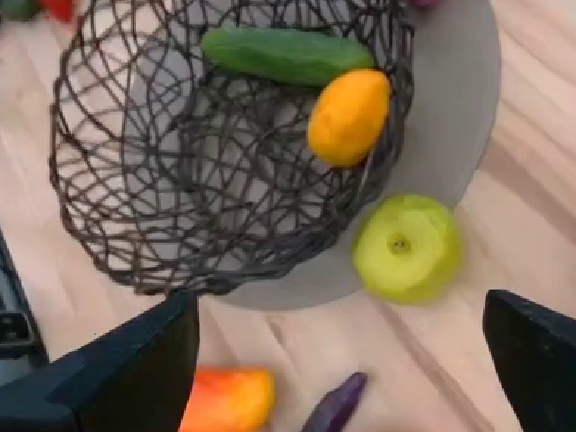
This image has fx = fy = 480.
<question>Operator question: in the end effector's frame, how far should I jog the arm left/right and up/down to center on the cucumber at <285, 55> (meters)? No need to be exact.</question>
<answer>left by 0.03 m, then up by 0.05 m</answer>
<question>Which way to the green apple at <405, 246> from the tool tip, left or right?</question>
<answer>right</answer>
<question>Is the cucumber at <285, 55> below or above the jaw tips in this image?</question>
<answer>above</answer>
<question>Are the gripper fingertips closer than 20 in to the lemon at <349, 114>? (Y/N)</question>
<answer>Y</answer>
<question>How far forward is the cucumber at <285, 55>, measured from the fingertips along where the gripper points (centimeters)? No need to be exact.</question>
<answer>about 32 cm</answer>
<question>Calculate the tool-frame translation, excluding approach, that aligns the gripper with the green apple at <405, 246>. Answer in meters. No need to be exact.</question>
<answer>right by 0.05 m, then down by 0.06 m</answer>
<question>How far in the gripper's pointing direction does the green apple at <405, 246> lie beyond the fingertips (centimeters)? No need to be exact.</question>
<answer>about 18 cm</answer>
